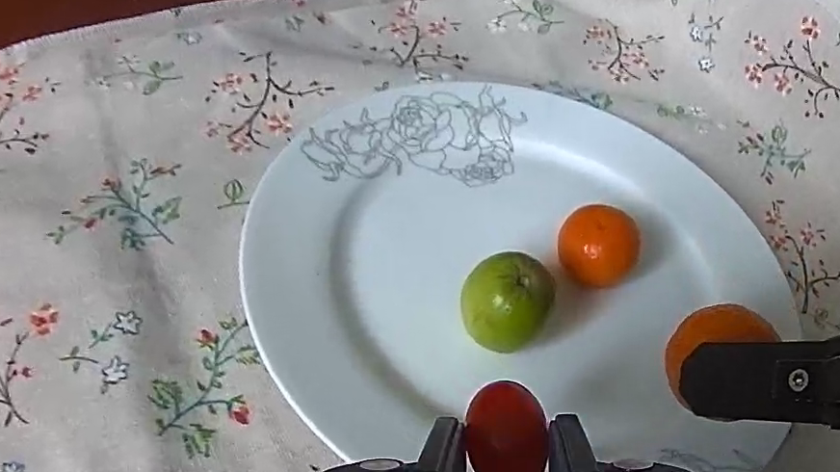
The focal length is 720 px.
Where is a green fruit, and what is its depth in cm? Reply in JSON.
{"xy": [509, 293], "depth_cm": 21.3}
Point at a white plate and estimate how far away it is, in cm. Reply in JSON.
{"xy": [369, 223], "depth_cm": 25.3}
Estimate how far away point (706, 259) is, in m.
0.281
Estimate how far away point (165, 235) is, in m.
0.231
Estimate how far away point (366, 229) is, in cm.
25.0
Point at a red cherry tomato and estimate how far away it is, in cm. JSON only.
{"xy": [503, 423], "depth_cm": 14.7}
